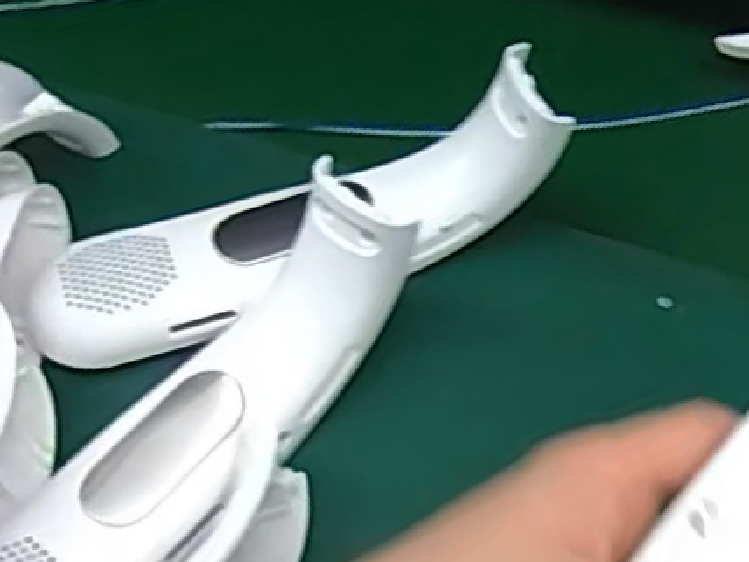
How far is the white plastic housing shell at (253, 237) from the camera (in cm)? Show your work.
Opposite edges: (46, 357), (575, 120)
Physical size ≈ 20.8 cm
Apparent size = √((575 − 46)² + (357 − 120)²) = 580 px
Focal length ≈ 1050 px
Depth = focal length × physical size / apparent size = 1050 × 20.8 / 580 = 37.7 cm
